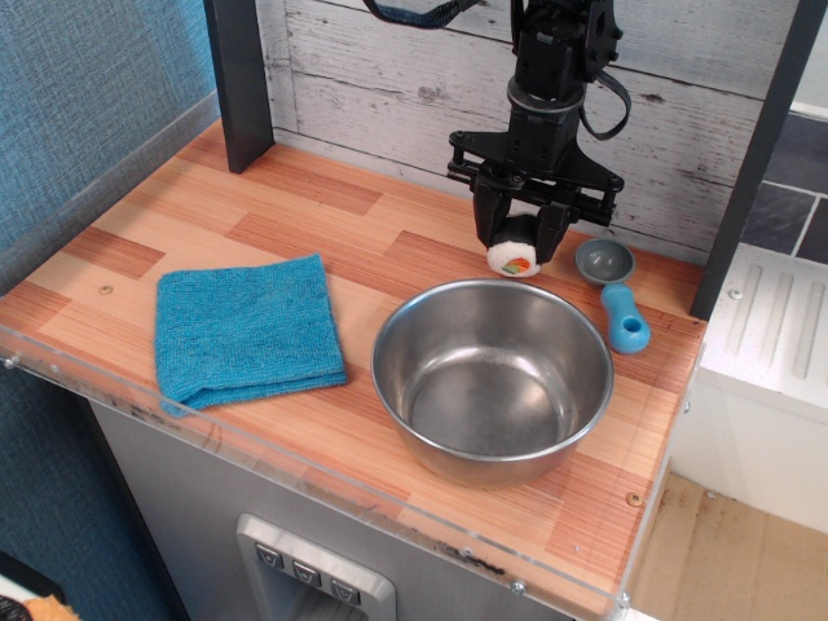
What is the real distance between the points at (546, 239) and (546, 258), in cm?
1.5
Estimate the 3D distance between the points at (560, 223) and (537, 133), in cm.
5.7
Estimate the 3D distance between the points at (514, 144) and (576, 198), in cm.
4.9
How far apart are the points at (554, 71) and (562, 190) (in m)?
0.077
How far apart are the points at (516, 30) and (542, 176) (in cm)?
8.1
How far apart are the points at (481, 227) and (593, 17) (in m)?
0.153
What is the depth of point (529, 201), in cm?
46.1
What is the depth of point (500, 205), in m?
0.472
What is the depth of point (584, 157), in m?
0.447
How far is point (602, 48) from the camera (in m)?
0.388
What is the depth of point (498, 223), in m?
0.486
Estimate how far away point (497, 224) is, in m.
0.484
